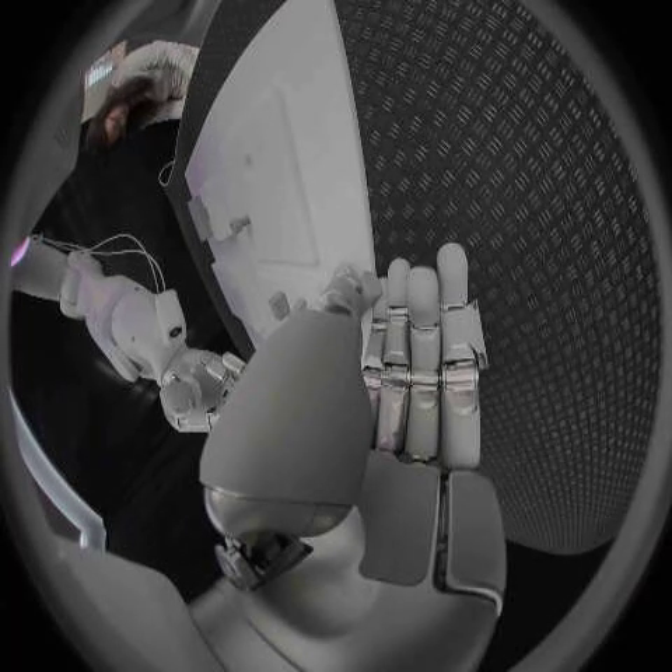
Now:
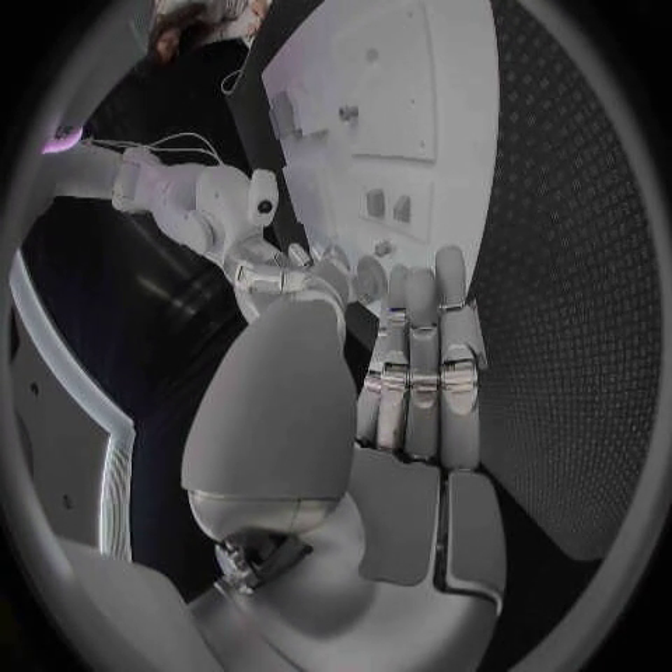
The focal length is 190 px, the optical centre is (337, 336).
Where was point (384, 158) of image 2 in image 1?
[278, 264]
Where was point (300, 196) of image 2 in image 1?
[230, 293]
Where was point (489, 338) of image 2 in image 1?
hidden
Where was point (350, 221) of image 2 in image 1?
[269, 320]
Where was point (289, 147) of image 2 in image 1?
[214, 247]
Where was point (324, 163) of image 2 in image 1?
[239, 266]
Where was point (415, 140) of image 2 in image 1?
[296, 244]
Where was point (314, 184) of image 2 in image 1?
[236, 284]
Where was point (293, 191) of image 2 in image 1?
[225, 288]
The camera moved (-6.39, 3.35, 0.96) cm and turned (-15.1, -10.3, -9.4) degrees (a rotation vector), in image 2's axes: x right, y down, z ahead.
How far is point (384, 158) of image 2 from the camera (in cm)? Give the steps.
In image 1: (278, 264)
Lens distortion: too large to triangulate
Depth by eye ≈ 16.4 cm
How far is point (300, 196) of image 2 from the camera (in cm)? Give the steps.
In image 1: (230, 293)
Lens distortion: too large to triangulate
Depth by eye ≈ 35.7 cm
